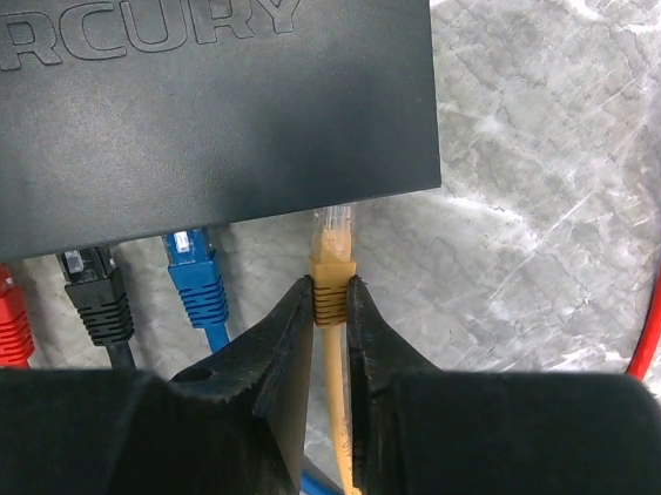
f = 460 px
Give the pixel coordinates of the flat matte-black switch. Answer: (196, 106)
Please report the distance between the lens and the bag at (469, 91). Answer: I can't see the bag here.
